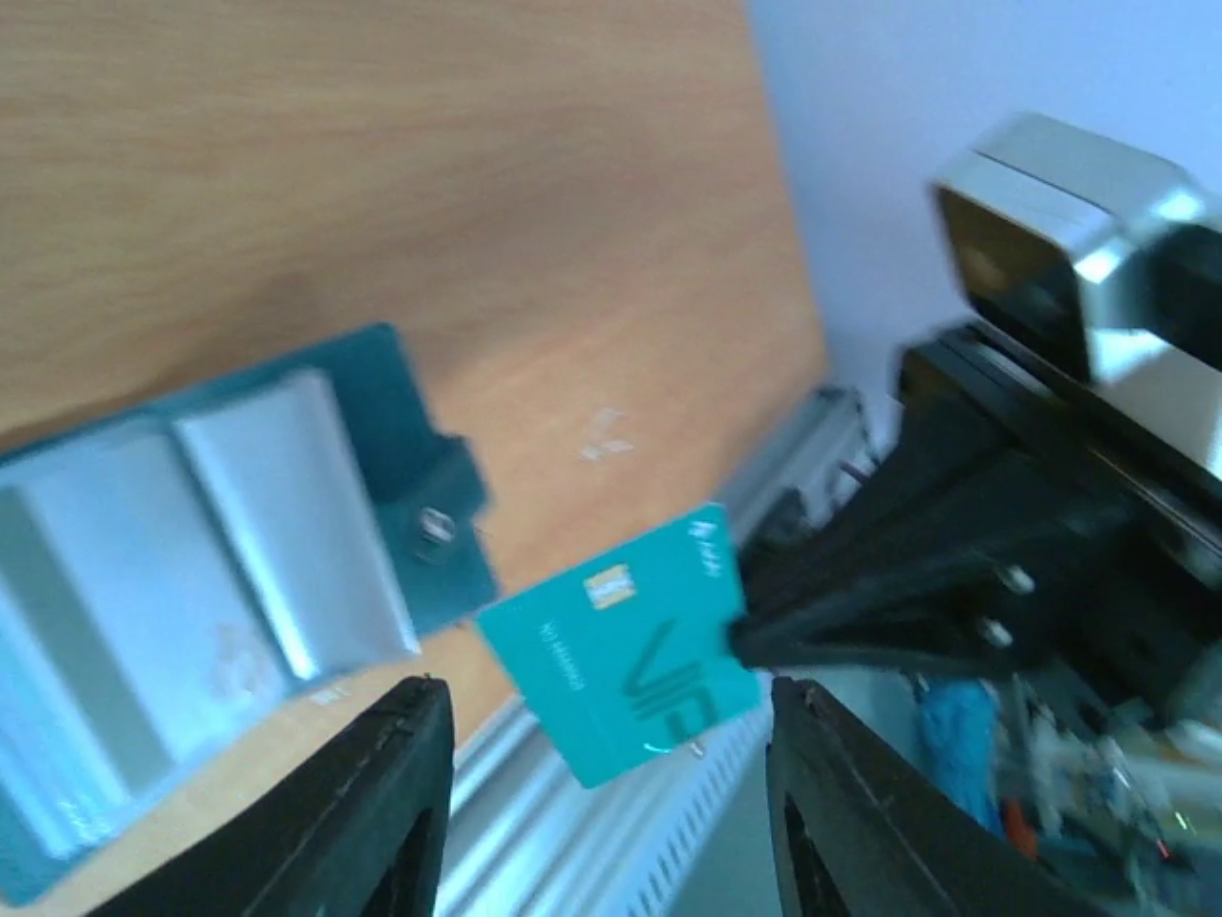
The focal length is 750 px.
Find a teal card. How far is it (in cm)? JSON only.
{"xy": [613, 648], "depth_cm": 16.4}
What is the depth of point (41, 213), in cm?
20.3
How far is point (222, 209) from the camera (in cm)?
24.5
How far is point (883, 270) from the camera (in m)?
0.680
